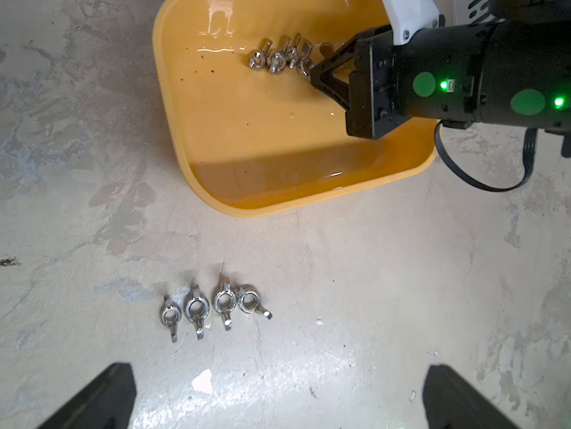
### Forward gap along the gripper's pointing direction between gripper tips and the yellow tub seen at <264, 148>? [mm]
219 millimeters.

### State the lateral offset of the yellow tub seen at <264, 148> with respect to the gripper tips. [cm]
Left 1.8 centimeters.

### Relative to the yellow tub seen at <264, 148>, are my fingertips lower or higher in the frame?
Lower.

